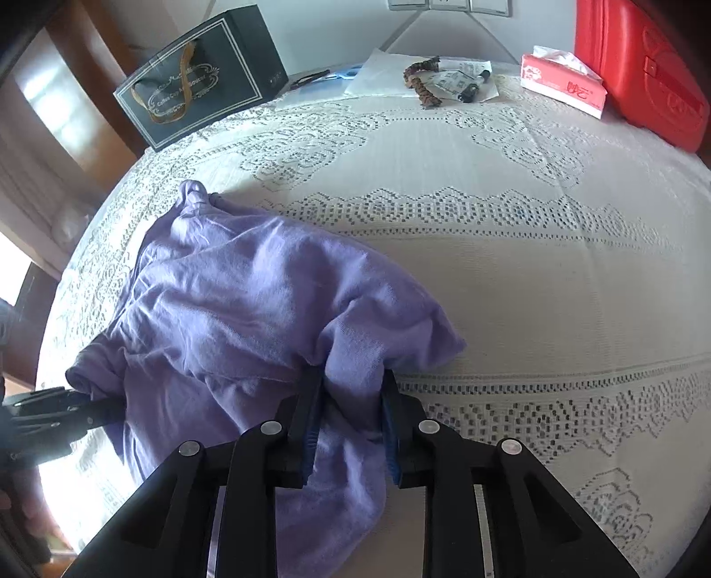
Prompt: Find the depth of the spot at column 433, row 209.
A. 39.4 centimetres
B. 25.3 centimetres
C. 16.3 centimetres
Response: C

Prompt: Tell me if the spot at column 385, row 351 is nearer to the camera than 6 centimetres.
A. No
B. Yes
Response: A

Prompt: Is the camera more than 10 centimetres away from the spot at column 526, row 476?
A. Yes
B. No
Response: B

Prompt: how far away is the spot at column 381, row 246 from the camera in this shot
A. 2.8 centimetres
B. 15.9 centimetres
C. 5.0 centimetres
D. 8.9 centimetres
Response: B

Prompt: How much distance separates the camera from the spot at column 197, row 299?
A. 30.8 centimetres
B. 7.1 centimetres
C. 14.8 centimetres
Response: C

